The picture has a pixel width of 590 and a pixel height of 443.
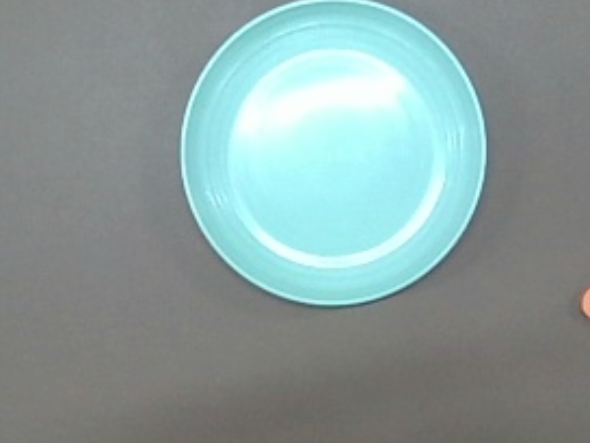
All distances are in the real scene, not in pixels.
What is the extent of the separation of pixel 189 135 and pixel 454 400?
0.256 meters

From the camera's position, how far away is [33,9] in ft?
1.868

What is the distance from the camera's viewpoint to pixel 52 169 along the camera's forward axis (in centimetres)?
57.3

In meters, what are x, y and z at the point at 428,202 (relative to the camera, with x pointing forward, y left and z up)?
(0.563, -0.090, 0.012)

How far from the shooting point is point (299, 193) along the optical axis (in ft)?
1.851

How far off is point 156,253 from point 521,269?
0.822 ft

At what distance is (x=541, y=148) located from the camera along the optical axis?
0.571 meters

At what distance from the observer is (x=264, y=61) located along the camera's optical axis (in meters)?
0.559

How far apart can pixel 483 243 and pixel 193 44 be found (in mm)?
237

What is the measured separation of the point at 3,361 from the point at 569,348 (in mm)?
394

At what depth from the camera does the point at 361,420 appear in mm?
577

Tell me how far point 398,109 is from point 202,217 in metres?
0.148

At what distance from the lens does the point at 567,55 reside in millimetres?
569

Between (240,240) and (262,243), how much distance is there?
0.049 feet

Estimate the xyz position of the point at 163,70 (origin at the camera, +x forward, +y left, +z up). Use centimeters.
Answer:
(57.1, 8.8, 10.0)

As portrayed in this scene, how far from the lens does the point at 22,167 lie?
0.573m

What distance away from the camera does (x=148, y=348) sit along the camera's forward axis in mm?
576

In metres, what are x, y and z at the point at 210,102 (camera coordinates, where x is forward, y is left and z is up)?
(0.553, 0.055, 0.076)
